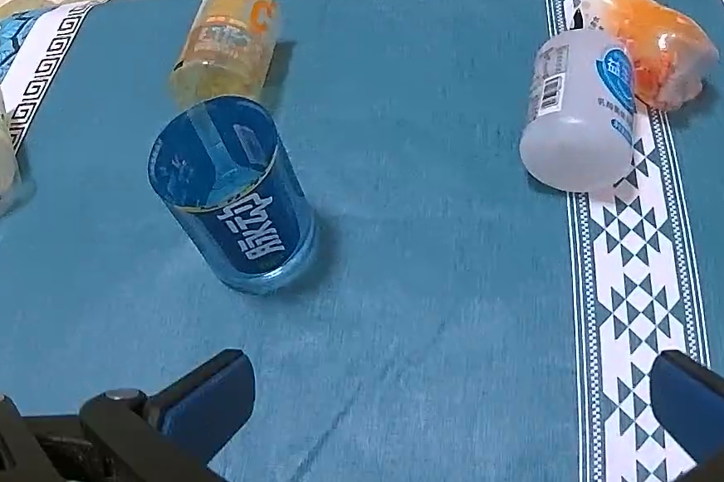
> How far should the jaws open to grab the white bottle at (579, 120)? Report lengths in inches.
2.2 inches
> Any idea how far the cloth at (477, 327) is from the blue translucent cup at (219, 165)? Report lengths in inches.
6.2 inches
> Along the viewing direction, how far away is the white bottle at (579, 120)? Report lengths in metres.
0.301 metres
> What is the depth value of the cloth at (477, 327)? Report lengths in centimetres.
30.6 centimetres
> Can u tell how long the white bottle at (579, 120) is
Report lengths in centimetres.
9.0 centimetres
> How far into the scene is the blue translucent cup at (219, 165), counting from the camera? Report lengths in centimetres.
30.9 centimetres
